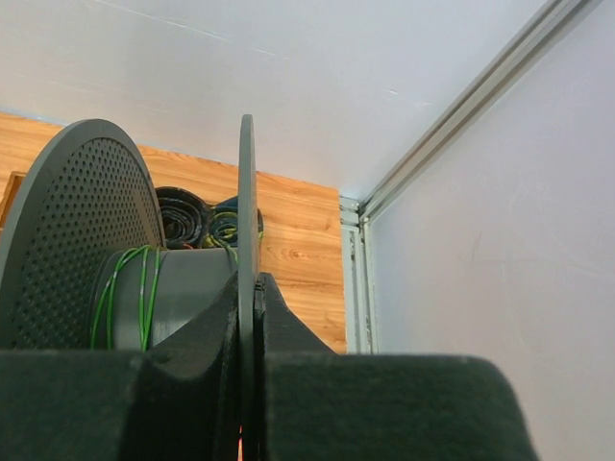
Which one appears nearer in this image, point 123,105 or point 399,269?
point 123,105

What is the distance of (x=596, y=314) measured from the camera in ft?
1.307

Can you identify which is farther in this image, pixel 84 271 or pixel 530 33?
pixel 530 33

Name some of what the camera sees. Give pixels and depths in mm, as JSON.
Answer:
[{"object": "big black spool", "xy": [84, 221], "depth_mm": 138}]

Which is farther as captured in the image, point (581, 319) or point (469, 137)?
point (469, 137)

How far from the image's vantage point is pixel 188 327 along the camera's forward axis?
9.2 cm

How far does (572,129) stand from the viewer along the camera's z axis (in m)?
0.455

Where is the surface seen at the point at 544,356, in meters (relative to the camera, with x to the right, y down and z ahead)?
(0.238, 0.128, 0.437)

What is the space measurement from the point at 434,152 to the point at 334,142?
15.5cm

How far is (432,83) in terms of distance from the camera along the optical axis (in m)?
0.575

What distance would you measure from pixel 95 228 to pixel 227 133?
1.741 feet

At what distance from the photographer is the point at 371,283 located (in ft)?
2.466

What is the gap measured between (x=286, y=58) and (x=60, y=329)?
48.6 cm

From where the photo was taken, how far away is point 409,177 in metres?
0.709

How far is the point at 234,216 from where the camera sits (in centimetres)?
61.3

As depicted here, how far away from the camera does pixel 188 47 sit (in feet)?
1.688

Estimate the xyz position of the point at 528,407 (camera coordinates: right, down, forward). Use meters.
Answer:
(0.225, 0.181, 0.441)

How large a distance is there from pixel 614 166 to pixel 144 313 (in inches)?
17.40
